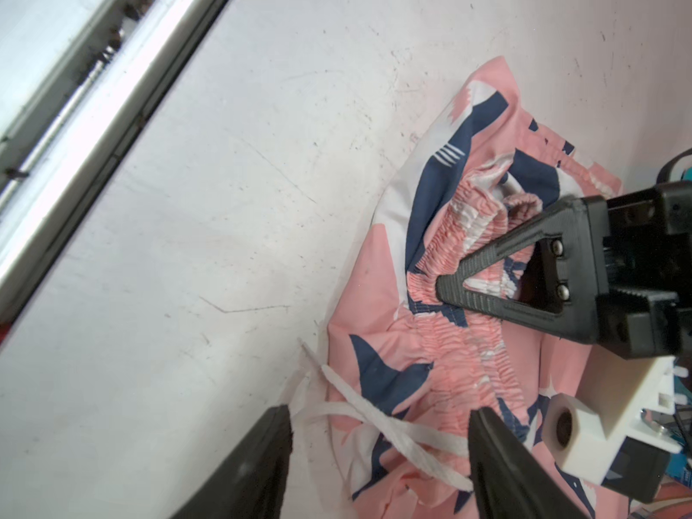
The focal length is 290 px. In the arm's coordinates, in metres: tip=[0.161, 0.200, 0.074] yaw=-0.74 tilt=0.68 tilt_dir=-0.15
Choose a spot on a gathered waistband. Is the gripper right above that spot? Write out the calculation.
Gathered waistband: at (456, 360)
Spot straight below the gripper: (318, 351)
Offset right in the image ~ 0.061 m
Offset up in the image ~ -0.004 m
Image right, in the arm's axes = (cos(yaw), sin(yaw)) = (cos(-0.74), sin(-0.74)) = (0.738, -0.674)
Image up, in the arm's axes = (-sin(yaw), cos(yaw)) = (0.674, 0.738)
Move = offset right * image right + offset up * image up = 0.061 * (0.738, -0.674) + (-0.004) * (0.674, 0.738) = (0.042, -0.044) m
Goal = tip + move = (0.161, 0.200) + (0.042, -0.044) = (0.203, 0.156) m
Length of the move = sqrt(0.042**2 + (-0.044)**2) = 0.061 m
Lined up (within 0.02 m)? 0.061 >= 0.02, so no
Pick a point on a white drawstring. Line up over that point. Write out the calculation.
White drawstring: at (375, 418)
Spot straight below the gripper: (318, 351)
Offset right in the image ~ 0.014 m
Offset up in the image ~ -0.020 m
Image right, in the arm's axes = (cos(yaw), sin(yaw)) = (cos(-0.74), sin(-0.74)) = (0.738, -0.674)
Image up, in the arm's axes = (-sin(yaw), cos(yaw)) = (0.674, 0.738)
Move = offset right * image right + offset up * image up = 0.014 * (0.738, -0.674) + (-0.020) * (0.674, 0.738) = (-0.003, -0.024) m
Goal = tip + move = (0.161, 0.200) + (-0.003, -0.024) = (0.158, 0.176) m
Length of the move = sqrt((-0.003)**2 + (-0.024)**2) = 0.024 m
Lined up before moving (within 0.02 m)? 0.024 >= 0.02, so no
